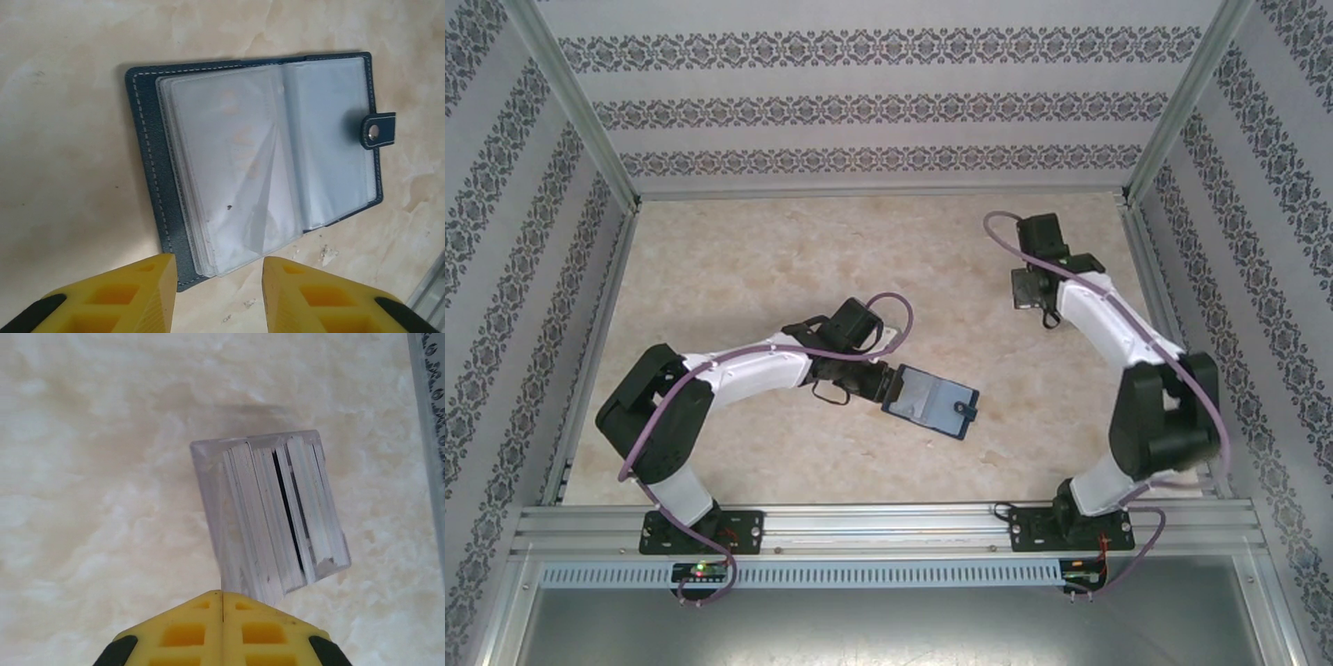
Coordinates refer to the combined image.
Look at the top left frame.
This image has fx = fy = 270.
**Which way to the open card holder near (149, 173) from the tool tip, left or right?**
Left.

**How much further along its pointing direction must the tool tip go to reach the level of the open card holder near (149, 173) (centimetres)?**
4.0 centimetres.

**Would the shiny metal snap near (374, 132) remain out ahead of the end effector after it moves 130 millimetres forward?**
No.

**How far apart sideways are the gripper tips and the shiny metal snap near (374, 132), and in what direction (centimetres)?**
Right by 9.4 centimetres.

